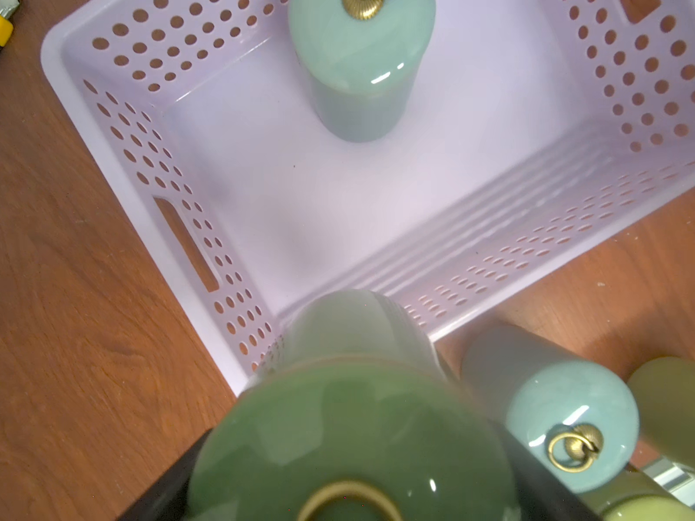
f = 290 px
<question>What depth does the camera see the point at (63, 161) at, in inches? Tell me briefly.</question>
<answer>The estimated depth of the point at (63, 161) from the camera is 10.3 inches.</answer>
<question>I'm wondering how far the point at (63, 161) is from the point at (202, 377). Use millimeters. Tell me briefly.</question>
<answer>The estimated distance from the point at (63, 161) to the point at (202, 377) is 214 millimeters.</answer>
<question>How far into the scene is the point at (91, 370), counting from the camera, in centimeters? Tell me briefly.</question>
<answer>The estimated depth of the point at (91, 370) from the camera is 27.1 centimeters.</answer>
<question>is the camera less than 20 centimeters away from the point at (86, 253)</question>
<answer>nope</answer>
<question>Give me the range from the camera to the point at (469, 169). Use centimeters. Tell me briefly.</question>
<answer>The distance between the lens and the point at (469, 169) is 24.6 centimeters.</answer>
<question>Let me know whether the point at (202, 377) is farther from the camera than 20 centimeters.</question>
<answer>yep</answer>
